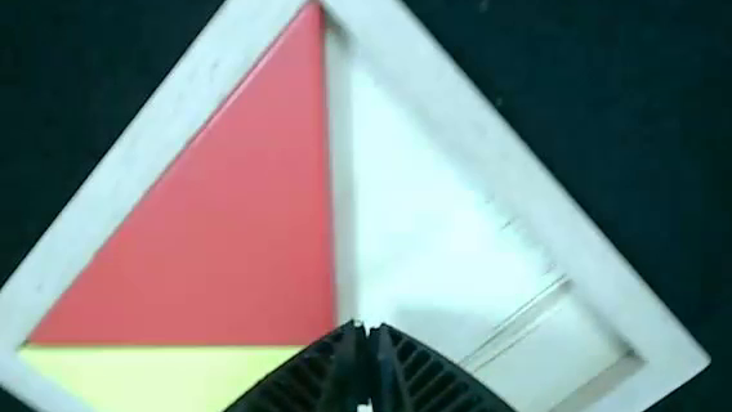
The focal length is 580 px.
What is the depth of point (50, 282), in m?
0.129
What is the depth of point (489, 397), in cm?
10.2
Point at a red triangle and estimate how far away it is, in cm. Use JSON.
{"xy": [219, 259], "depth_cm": 12.6}
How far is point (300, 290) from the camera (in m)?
0.129
